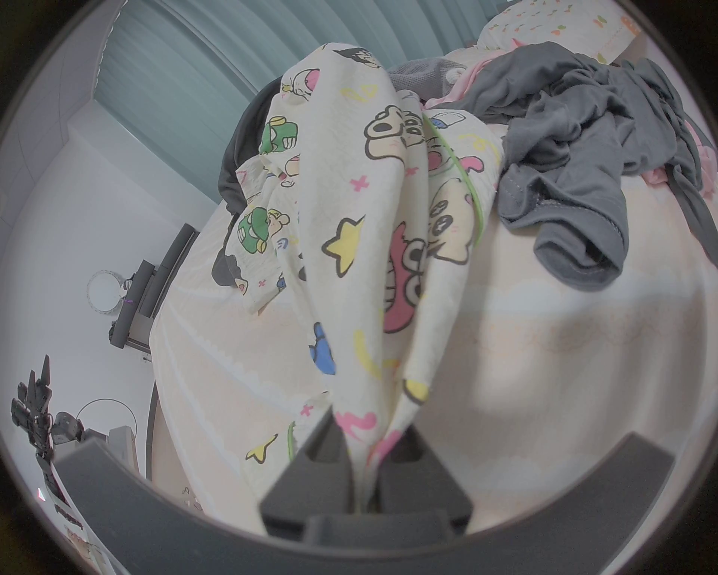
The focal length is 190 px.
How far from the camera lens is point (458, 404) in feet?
0.225

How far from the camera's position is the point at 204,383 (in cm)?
18.3

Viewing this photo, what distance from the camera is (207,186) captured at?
1867 mm

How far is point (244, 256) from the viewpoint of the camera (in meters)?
0.183

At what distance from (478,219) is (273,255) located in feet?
0.545

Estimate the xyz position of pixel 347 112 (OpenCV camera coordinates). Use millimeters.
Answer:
(-5, -82, 71)

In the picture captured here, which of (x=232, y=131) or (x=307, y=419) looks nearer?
(x=307, y=419)

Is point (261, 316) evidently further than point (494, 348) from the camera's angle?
Yes

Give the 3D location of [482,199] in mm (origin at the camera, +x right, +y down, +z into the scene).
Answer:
(66, -47, 86)

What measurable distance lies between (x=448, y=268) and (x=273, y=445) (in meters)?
0.145

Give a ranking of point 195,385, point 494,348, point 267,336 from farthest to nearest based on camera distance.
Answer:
point 195,385 > point 267,336 > point 494,348

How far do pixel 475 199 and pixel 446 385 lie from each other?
9.0cm

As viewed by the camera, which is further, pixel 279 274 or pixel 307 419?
pixel 279 274

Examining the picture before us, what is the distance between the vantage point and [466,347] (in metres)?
0.078

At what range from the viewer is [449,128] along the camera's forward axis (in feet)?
0.335

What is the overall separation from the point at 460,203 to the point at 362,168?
4.8 cm

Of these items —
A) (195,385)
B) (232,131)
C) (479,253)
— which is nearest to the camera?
(479,253)

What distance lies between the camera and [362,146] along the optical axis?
0.222ft

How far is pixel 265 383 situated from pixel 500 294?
164 mm

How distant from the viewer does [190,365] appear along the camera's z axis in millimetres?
228

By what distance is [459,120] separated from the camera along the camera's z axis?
0.334 feet

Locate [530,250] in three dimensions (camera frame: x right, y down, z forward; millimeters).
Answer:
(89, -19, 78)

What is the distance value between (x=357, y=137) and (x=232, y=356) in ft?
0.700
